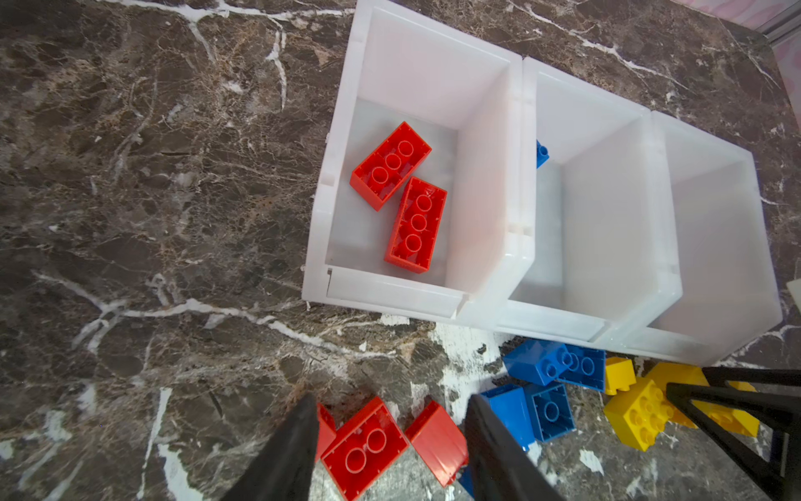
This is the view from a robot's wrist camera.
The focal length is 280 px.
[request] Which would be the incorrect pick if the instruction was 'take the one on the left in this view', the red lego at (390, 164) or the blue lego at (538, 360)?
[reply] the blue lego
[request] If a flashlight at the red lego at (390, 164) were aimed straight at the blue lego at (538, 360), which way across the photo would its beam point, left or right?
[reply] right
